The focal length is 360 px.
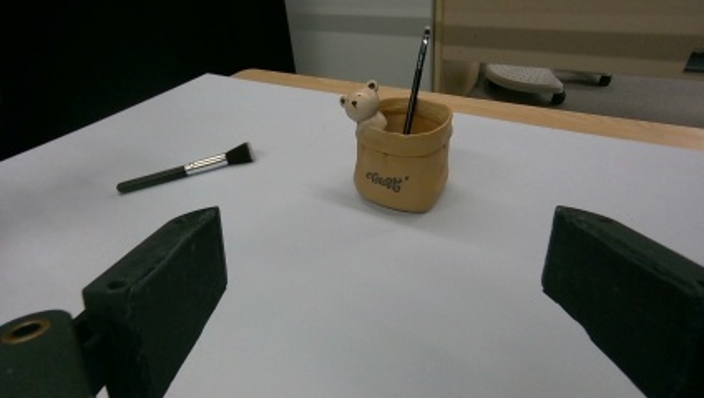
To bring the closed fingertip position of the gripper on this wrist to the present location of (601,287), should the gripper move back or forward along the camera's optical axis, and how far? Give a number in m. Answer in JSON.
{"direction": "back", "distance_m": 0.035}

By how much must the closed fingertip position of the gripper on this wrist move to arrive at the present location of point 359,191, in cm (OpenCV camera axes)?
(-0.1, -1.6, 21.2)

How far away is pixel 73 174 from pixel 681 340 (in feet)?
1.763

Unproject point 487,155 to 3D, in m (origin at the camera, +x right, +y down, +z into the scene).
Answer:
(0.141, -0.046, 0.369)

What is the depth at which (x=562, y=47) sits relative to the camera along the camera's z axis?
1.247 m

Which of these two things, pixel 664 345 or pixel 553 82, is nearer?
pixel 664 345

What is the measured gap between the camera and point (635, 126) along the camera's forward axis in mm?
416

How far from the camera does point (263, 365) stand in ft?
0.707

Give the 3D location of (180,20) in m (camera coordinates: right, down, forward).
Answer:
(-0.645, -0.681, 1.356)

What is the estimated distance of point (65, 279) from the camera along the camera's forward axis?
0.950 ft

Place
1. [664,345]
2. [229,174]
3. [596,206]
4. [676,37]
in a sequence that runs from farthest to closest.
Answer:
1. [676,37]
2. [229,174]
3. [596,206]
4. [664,345]

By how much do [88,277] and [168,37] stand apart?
4.355 feet

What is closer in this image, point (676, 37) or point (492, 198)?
point (492, 198)

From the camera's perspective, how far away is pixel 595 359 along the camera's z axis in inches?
7.80

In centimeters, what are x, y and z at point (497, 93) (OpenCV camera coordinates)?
(77.2, -55.9, 188.4)

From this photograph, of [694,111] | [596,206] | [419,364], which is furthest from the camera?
[694,111]

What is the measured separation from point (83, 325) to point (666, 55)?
153.8 cm

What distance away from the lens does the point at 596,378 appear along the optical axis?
0.190m

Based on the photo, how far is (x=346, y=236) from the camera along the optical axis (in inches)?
11.68

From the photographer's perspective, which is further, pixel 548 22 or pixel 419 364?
pixel 548 22

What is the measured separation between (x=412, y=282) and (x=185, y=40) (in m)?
1.494

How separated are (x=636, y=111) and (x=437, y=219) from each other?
1780 mm

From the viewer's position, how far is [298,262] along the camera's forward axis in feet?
0.915

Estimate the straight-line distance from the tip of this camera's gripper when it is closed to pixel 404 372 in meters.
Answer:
0.130

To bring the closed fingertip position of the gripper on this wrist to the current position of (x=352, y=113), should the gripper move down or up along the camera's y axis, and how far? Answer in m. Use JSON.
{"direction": "up", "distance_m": 0.074}

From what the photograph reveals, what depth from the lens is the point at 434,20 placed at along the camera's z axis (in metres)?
1.403

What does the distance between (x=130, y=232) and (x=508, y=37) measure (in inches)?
55.49
